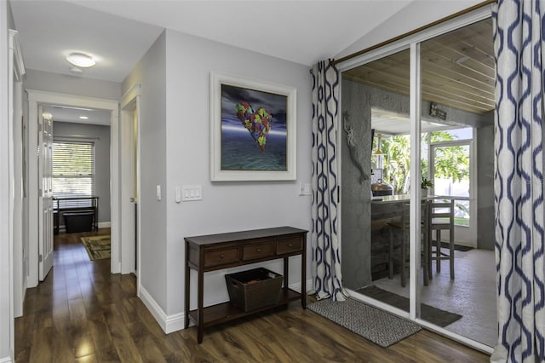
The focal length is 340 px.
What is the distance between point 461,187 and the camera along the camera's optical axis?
250 cm

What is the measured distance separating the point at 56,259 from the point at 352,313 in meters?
4.36

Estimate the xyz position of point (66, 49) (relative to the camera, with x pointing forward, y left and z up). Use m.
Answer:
(3.19, 1.95, 1.25)

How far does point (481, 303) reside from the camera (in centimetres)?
241

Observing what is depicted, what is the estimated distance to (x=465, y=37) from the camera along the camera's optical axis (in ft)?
7.98

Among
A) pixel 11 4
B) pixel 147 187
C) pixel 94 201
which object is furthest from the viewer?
pixel 94 201

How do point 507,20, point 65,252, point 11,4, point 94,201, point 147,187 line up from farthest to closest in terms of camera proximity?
point 94,201 > point 65,252 > point 147,187 > point 11,4 > point 507,20

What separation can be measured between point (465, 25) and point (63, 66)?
3863 mm

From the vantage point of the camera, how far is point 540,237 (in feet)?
6.28

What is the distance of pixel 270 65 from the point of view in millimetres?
3281

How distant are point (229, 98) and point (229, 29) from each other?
0.56m

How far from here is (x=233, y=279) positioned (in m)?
2.95

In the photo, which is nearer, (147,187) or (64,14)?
(64,14)

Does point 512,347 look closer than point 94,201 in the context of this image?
Yes

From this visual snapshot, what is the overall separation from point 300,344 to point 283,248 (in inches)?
31.0

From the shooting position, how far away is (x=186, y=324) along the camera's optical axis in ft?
9.05

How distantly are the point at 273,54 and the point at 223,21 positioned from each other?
68 centimetres

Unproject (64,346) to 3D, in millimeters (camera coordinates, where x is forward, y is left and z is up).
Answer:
(2465, 1525, -1207)

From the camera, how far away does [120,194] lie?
422 cm

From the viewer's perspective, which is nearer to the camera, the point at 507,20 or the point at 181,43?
the point at 507,20

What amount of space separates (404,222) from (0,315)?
2.92 m

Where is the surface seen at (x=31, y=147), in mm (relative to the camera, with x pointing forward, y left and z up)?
(3816, 2737, 381)

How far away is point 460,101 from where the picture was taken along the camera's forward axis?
2.50 m
